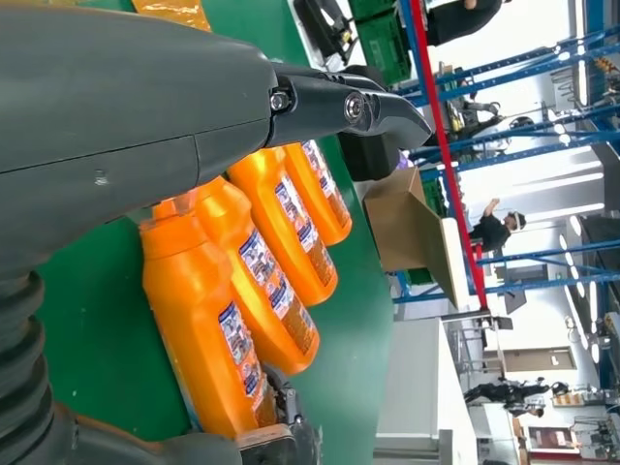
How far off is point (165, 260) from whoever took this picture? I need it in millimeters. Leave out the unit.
338
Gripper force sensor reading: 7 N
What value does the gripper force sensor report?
7 N
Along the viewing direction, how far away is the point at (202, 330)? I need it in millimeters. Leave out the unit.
350
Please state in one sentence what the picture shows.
The picture shows a dark robotic gripper beside several orange bottles on a green work surface, with an open cardboard box and an indoor workspace beyond.
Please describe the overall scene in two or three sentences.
The view is rotated sideways and shows dark robotic gripper parts close to a row of orange bottles on a green surface. An open cardboard box stands near the bottles. Beyond a red bar and blue metal frames, a bright indoor workspace contains a person in dark clothing and a cap, along with various equipment.
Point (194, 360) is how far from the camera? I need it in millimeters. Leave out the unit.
355
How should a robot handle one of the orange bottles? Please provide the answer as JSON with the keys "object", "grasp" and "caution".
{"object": "orange bottle", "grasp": "Close the fingers gently around the body of the bottle.", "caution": "Avoid squeezing too hard or knocking over the neighbouring bottles."}
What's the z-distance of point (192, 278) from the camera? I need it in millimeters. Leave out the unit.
341
